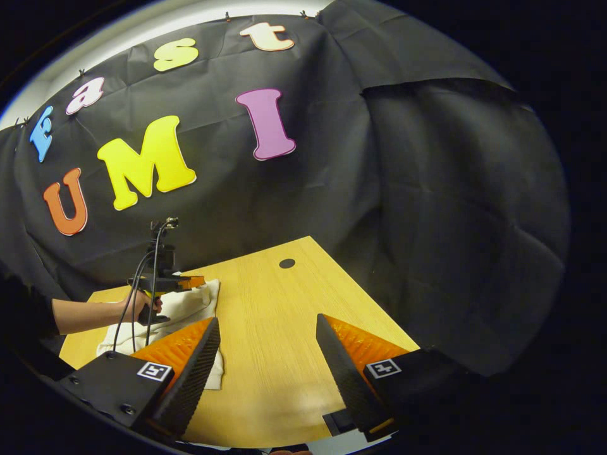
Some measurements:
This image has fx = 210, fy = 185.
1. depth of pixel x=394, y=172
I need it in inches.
About 27.6 inches.
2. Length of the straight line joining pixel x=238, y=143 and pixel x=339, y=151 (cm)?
Approximately 38.1 centimetres.
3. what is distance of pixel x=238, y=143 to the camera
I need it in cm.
Looks like 61.2 centimetres.
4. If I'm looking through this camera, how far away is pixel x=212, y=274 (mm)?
I'd estimate 646 millimetres.
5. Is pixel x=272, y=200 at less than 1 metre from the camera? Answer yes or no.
yes
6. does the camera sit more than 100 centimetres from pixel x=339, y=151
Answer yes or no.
no
